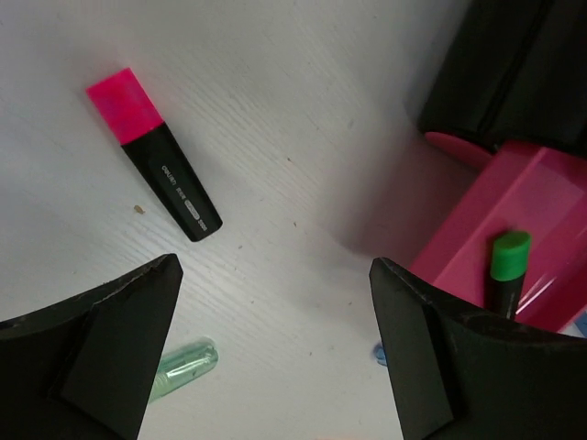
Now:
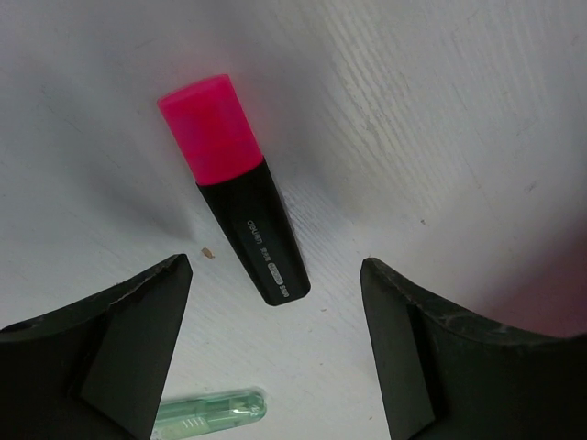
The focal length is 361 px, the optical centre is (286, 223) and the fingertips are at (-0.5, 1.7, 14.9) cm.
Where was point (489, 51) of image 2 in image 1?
[289, 39]
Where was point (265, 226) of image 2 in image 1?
[175, 169]
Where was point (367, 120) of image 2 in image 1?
[228, 91]
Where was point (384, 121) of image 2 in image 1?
[240, 90]
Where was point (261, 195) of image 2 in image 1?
[167, 144]
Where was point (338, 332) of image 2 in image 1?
[257, 266]
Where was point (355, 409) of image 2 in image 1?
[294, 346]
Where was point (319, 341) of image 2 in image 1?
[244, 277]
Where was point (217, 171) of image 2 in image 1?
[134, 131]
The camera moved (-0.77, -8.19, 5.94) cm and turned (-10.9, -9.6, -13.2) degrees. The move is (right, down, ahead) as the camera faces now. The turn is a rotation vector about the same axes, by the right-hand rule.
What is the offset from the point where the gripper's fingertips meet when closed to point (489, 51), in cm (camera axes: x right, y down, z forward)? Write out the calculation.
Match in image 1: (289, 39)
Lens distortion: small
Corrected for the turn = (289, 39) rotated by (10.9, 9.6, 13.2) degrees = (412, -50)
Disparity in y = -50 - 51 = -101 px
Pixels from centre = -50 - 223 = -273 px
Depth = (focal length * move down - pixels from centre * move ahead) / disparity = (361 * (-8.19) - (-273) * 5.94) / (-101) = (-2956.59 - (-1621.62)) / (-101) = -1334.97 / (-101) = 13.2 cm
Right of the camera = (x - centre x) * depth / focal length = (489 - 286) * 13.2 / 361 = 7.4 cm
Down from the camera = (y - centre y) * depth / focal length = (51 - 223) * 13.2 / 361 = -6.3 cm
From the fingertips = (right, down, depth) - fingertips = (7.4, -6.3, 13.2) - (-0.5, 1.7, 14.9) = (7.9, -8.0, -1.7) cm
If I closed now, would that point be between the fingertips? no
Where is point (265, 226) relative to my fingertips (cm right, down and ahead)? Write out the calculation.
Match in image 1: (175, 169)
Lens distortion: small
Corrected for the turn = (175, 169) rotated by (10.9, 9.6, 13.2) degrees = (257, 81)
Disparity in y = 81 - 226 = -145 px
Pixels from centre = 81 - 223 = -142 px
Depth = (focal length * move down - pixels from centre * move ahead) / disparity = (361 * (-8.19) - (-142) * 5.94) / (-145) = (-2956.59 - (-843.48)) / (-145) = -2113.11 / (-145) = 14.6 cm
Right of the camera = (x - centre x) * depth / focal length = (265 - 286) * 14.6 / 361 = -0.8 cm
Down from the camera = (y - centre y) * depth / focal length = (226 - 223) * 14.6 / 361 = 0.1 cm
From the fingertips = (right, down, depth) - fingertips = (-0.8, 0.1, 14.6) - (-0.5, 1.7, 14.9) = (-0.3, -1.6, -0.3) cm
If I closed now, would that point be between the fingertips? maybe
